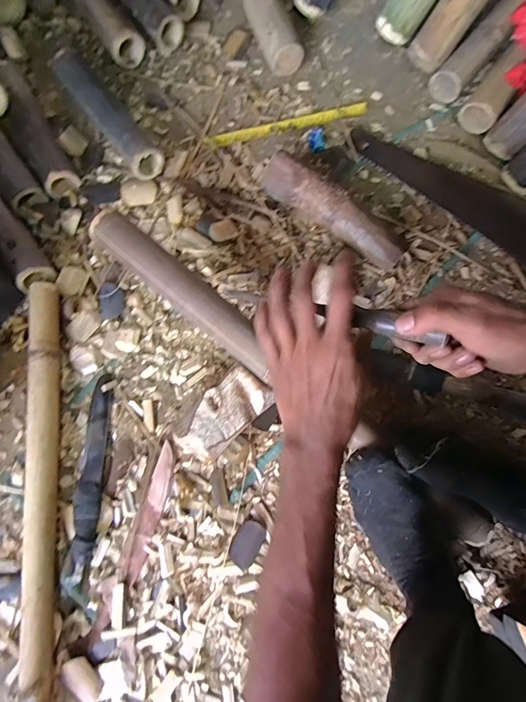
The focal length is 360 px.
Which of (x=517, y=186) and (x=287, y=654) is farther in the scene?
(x=517, y=186)

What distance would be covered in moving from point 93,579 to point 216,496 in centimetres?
20.4

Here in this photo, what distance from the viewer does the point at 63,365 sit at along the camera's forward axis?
572 millimetres

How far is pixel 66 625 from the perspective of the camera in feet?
1.656

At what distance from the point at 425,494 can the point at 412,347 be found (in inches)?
9.42

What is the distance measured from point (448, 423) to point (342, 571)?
26.1cm

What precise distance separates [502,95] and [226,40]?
1.588 ft

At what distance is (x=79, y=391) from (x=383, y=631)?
0.559 m

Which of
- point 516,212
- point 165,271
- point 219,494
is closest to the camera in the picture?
point 165,271

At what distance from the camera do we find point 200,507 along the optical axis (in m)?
0.525

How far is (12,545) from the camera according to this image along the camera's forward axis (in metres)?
0.529

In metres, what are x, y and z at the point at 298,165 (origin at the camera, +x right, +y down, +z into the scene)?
(0.053, -0.281, 0.550)

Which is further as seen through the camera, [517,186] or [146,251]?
[517,186]

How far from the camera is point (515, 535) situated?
507 mm

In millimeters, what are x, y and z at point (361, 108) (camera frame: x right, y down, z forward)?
(173, -426, 638)

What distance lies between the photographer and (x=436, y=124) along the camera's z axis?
625 millimetres

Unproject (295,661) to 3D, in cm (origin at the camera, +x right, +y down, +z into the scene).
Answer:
(2.2, 21.4, 25.1)

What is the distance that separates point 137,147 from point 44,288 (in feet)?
0.870

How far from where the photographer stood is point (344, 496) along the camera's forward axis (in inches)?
20.67

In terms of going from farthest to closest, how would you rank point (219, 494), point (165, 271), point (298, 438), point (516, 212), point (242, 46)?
point (242, 46), point (516, 212), point (219, 494), point (165, 271), point (298, 438)

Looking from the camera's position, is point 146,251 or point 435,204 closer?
point 146,251

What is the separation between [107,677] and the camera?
484 mm

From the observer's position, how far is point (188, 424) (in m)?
0.500
